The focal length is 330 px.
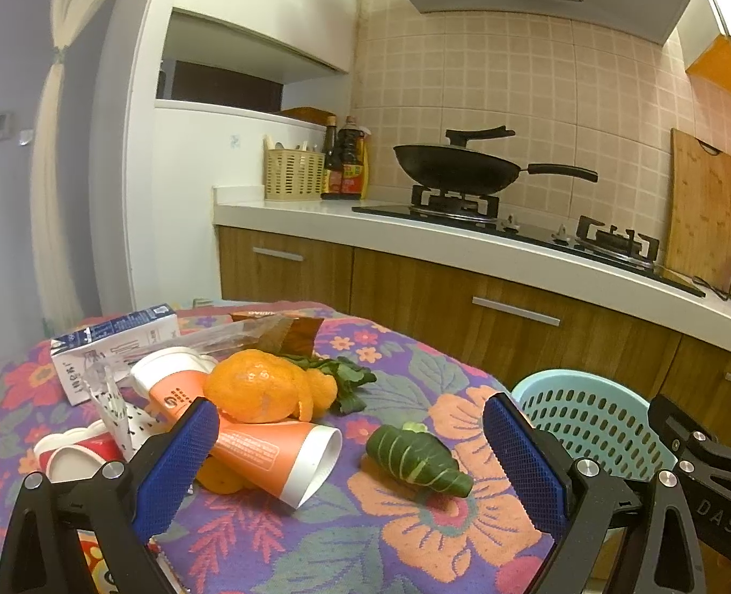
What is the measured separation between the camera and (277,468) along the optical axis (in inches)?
5.59

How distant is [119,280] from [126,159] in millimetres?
283

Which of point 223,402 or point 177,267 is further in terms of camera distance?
point 177,267

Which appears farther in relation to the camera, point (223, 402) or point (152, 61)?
point (152, 61)

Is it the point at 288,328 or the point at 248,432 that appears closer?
the point at 248,432

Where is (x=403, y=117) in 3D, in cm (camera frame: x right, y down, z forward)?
(13.8, -62.3, 102.1)

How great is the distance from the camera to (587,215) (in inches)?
32.32

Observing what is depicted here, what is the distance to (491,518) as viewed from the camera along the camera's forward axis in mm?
158

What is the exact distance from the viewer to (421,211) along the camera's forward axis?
741 mm

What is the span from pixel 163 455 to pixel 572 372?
517 millimetres

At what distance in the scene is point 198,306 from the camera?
0.423 metres

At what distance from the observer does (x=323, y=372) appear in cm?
23.6

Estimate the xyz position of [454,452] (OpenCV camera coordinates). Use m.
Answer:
(0.066, 0.112, 0.214)

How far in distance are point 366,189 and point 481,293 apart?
0.775 meters

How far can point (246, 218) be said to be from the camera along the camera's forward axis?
690 millimetres

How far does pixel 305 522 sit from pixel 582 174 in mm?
789

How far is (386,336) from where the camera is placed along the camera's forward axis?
375 mm

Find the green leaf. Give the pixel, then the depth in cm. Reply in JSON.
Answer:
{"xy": [418, 460], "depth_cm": 17.2}
